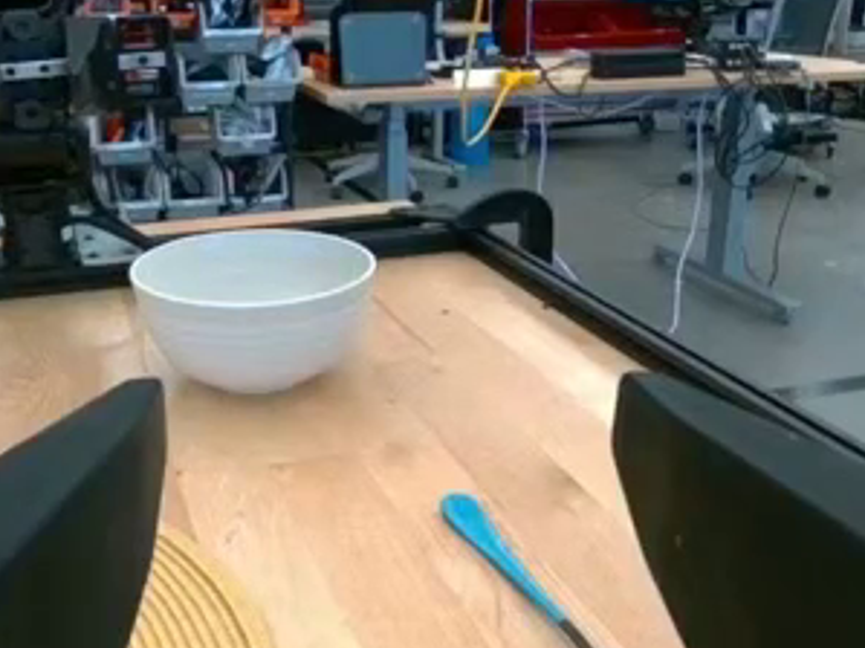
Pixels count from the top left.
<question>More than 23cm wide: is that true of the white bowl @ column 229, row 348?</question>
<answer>no</answer>
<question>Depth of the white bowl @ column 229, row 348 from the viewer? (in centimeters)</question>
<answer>52.0cm</answer>
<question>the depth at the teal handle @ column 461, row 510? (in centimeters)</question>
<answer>43.2cm</answer>
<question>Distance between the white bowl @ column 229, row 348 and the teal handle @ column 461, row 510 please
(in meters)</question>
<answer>0.158m</answer>
